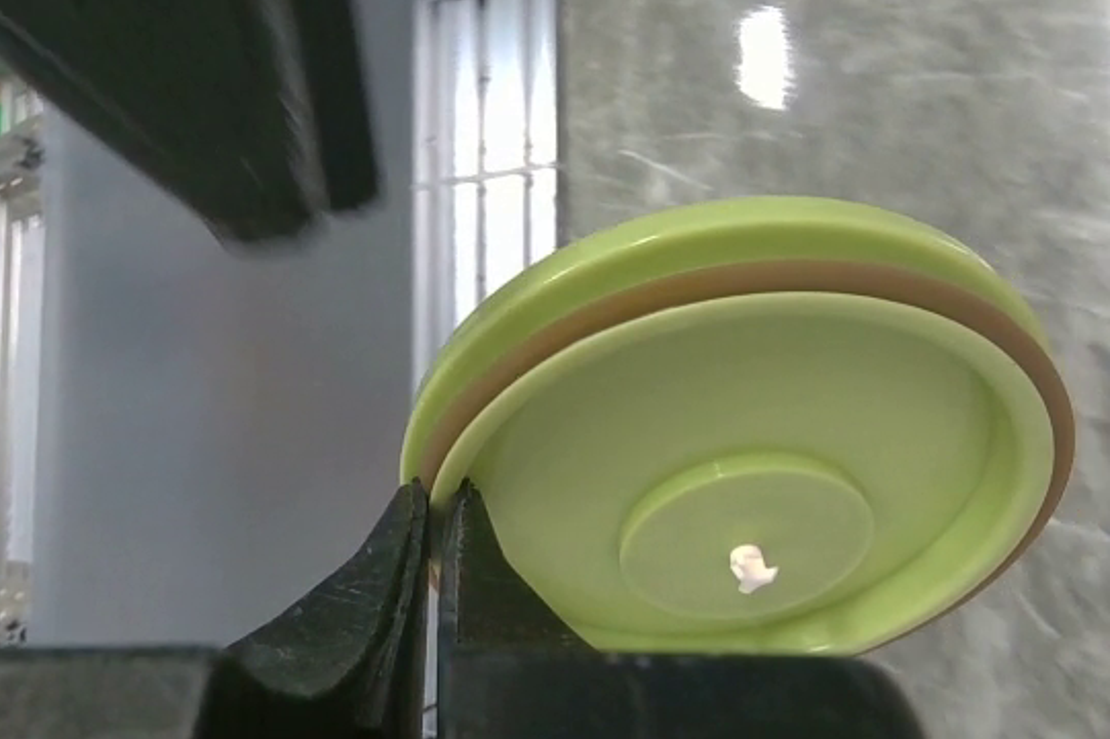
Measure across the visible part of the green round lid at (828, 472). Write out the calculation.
Real size ≈ 10.2 cm
Edges: (440, 472), (1053, 472)
Size in the image = 1053 - 440 = 613 px
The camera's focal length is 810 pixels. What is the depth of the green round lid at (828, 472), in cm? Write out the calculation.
Depth = focal length * real size / size in the image = 810 * 10.2 / 613 = 13.5 cm
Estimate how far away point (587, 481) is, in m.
0.149
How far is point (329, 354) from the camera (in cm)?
49.5
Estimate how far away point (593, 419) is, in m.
0.138
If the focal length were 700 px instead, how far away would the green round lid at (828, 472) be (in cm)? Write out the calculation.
Depth = focal length * real size / size in the image = 700 * 10.2 / 613 = 11.6 cm
